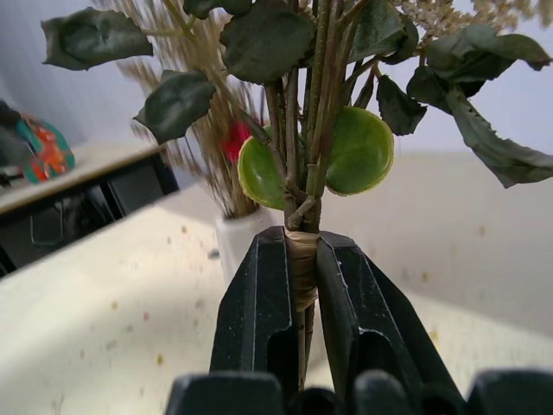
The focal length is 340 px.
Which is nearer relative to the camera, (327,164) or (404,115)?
(327,164)

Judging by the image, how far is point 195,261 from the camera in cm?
50.4

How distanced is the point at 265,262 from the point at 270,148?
39 mm

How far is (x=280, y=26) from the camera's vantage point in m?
0.085

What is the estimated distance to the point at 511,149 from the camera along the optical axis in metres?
0.089

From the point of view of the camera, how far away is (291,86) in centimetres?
9.1

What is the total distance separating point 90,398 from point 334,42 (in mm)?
368

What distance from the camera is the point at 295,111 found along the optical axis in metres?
0.093

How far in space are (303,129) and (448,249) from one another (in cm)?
36.8

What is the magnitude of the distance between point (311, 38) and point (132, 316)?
1.360 ft

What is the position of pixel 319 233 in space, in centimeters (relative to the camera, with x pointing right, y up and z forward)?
(1.3, -0.7, 9.7)

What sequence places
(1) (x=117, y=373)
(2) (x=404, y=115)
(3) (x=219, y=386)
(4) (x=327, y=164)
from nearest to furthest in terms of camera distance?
1. (3) (x=219, y=386)
2. (4) (x=327, y=164)
3. (2) (x=404, y=115)
4. (1) (x=117, y=373)

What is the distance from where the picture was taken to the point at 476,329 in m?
0.294

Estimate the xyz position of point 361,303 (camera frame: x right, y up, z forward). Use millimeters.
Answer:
(17, -19, 66)

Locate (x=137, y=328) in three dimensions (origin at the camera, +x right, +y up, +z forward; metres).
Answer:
(-0.155, -0.140, 0.391)

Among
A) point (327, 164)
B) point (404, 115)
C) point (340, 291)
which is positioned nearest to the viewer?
point (340, 291)

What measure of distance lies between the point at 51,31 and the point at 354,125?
9.7 centimetres

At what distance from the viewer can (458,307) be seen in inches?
12.57

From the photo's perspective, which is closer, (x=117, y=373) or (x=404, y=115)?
(x=404, y=115)

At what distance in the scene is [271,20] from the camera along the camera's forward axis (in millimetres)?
85

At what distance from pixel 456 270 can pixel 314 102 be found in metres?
0.344

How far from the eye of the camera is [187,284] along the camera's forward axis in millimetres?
453

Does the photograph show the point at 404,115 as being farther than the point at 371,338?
Yes
